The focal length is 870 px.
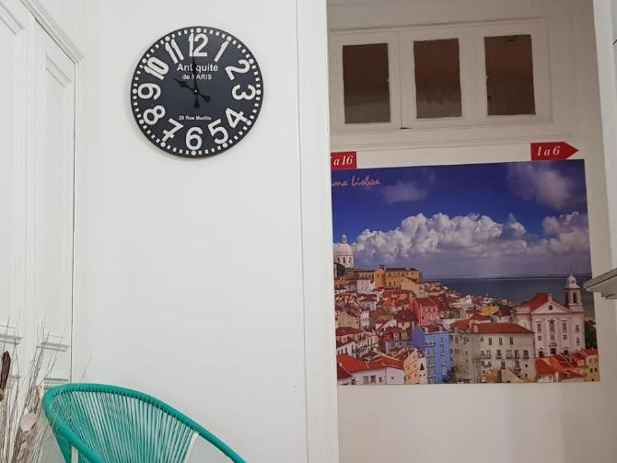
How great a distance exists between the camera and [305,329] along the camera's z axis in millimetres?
3428

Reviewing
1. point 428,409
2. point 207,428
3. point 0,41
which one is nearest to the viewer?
point 0,41

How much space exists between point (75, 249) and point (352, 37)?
2.18m

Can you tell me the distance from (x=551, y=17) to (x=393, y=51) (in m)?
0.85

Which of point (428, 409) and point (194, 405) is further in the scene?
point (428, 409)

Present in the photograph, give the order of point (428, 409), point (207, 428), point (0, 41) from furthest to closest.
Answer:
point (428, 409) > point (207, 428) > point (0, 41)

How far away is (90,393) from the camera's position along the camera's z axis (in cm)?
308

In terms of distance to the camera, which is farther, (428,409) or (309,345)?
(428,409)

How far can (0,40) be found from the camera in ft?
9.04

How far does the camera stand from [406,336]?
15.0ft

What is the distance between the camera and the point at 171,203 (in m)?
3.53

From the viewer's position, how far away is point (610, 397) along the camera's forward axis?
174 inches

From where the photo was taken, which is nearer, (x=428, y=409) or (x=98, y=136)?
(x=98, y=136)

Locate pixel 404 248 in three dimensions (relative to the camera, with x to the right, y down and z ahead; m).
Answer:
(0.51, 0.09, 4.65)

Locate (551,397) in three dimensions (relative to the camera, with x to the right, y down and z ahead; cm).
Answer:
(123, 84, 443)

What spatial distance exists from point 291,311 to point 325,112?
2.71 ft

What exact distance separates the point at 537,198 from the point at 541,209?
0.06 meters

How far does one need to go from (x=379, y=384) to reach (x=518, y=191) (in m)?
1.24

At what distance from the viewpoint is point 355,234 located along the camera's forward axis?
4.69 metres

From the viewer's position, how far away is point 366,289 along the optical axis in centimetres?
464

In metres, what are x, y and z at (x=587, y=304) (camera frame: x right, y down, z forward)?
(1.43, 0.37, 4.52)

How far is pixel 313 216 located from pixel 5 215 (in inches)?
49.3

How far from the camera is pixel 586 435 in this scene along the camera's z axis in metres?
4.39
